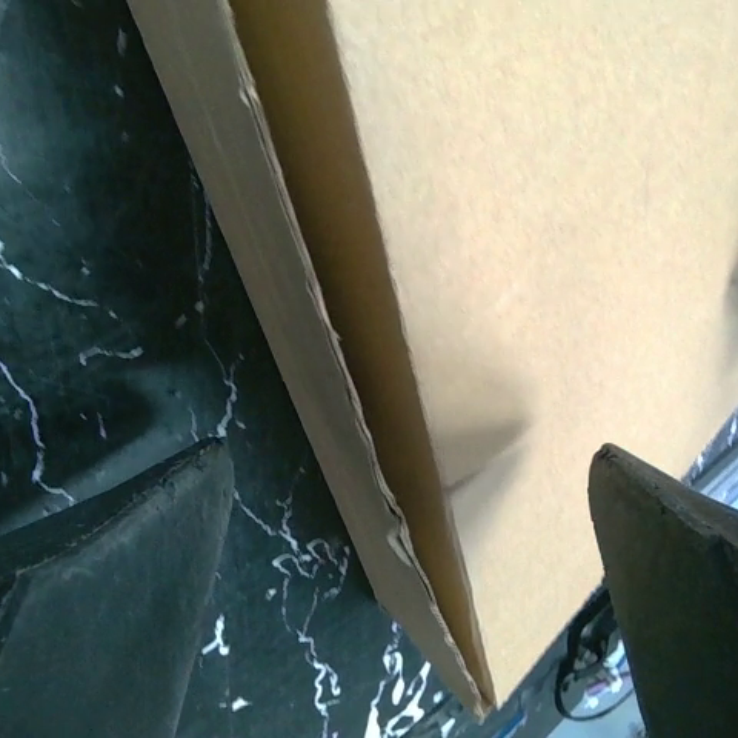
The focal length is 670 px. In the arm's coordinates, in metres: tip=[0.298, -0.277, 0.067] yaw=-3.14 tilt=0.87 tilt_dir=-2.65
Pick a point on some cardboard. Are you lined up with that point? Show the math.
Cardboard: pixel (491, 168)
Going straight down, the gripper lands at: (407, 454)
Gap right in the image ≈ 0.006 m
Gap up in the image ≈ 0.064 m
Image right, in the arm's axes = (cos(yaw), sin(yaw)) = (cos(-3.14), sin(-3.14)) = (-1.000, -0.002)
Image up, in the arm's axes = (-sin(yaw), cos(yaw)) = (0.002, -1.000)
Move = gap right × image right + gap up × image up = 0.006 × (-1.000, -0.002) + 0.064 × (0.002, -1.000) = (-0.006, -0.064) m
Target = tip + move = (0.298, -0.277) + (-0.006, -0.064) = (0.292, -0.341) m
Length of the move = √((-0.006)² + (-0.064)²) = 0.064 m
Lined up (within 0.02 m)? 0.064 ≥ 0.02, so no
